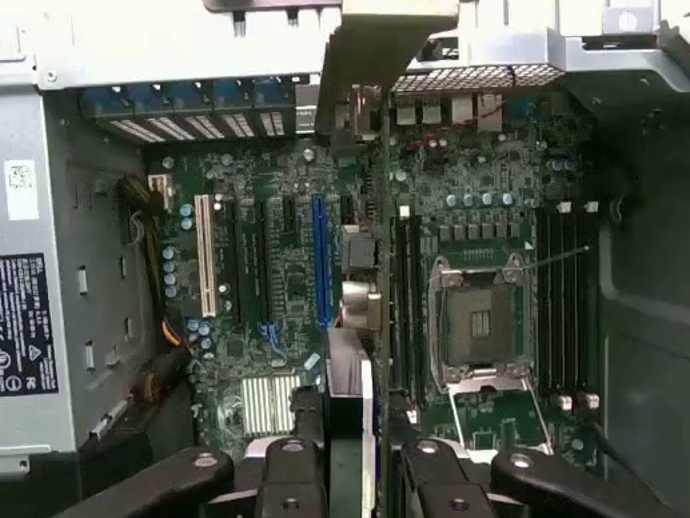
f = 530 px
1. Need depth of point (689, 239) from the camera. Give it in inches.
12.1 in.
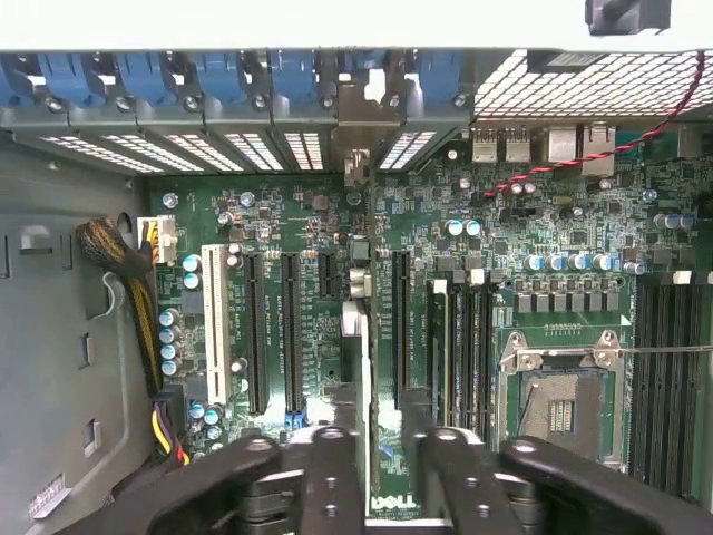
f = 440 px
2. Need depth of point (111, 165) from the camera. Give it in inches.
7.7 in.
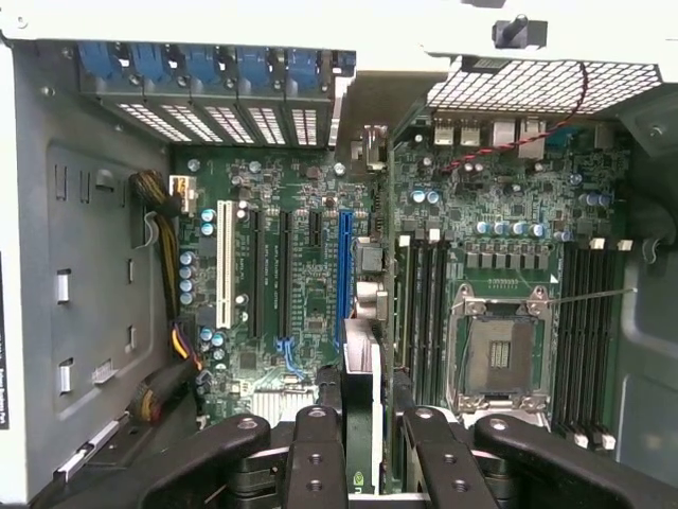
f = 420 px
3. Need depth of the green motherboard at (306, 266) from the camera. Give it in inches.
11.6 in.
